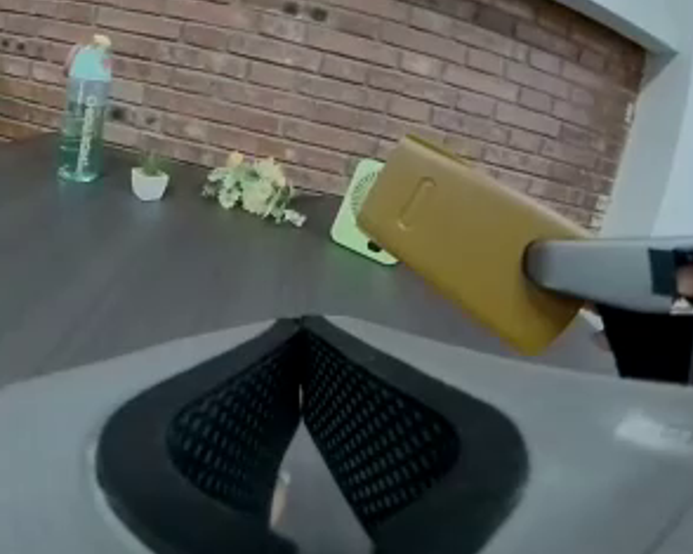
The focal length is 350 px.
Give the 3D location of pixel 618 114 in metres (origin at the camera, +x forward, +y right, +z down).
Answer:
(0.954, 0.922, -0.455)

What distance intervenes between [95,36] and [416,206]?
0.641m

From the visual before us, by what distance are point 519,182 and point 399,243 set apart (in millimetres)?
934

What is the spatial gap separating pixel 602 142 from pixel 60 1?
1706 millimetres

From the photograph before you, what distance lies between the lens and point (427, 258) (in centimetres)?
23.5

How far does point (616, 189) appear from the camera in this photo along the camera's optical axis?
1.075 meters

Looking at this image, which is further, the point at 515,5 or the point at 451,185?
the point at 515,5

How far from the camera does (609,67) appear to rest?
87.2cm

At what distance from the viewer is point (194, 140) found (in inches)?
32.03

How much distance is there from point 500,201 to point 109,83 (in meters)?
0.675

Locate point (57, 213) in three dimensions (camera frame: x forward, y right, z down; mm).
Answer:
(445, -438, -65)

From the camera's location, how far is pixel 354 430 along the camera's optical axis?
99mm

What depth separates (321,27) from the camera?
0.718m

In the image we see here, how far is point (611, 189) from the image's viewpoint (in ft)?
3.550

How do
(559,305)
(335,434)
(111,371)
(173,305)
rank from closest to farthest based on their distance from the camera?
(111,371), (335,434), (559,305), (173,305)

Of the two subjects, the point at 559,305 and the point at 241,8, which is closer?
the point at 559,305

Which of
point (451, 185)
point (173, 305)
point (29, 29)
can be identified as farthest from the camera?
point (29, 29)

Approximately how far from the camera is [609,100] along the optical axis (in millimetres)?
925

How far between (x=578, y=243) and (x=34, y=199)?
0.681m

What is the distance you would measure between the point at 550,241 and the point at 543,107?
0.981 meters

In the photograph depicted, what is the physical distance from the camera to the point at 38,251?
362 mm

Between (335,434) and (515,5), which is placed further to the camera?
(515,5)

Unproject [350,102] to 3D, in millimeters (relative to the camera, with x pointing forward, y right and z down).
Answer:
(824, 16, -435)
